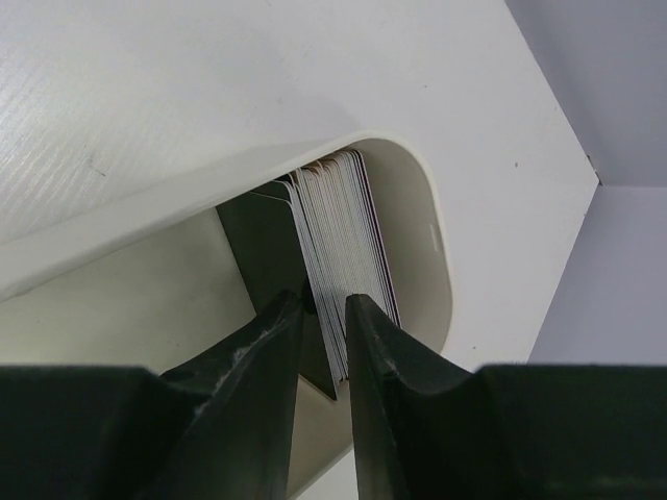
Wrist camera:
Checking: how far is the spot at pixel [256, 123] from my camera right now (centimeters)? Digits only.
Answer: 18.9
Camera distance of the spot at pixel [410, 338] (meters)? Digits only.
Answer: 0.095
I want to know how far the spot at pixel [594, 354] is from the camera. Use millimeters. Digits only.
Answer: 367
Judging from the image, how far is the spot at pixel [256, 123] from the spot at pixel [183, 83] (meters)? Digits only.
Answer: 0.035
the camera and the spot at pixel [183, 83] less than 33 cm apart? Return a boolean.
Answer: True
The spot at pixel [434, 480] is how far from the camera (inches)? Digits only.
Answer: 1.6
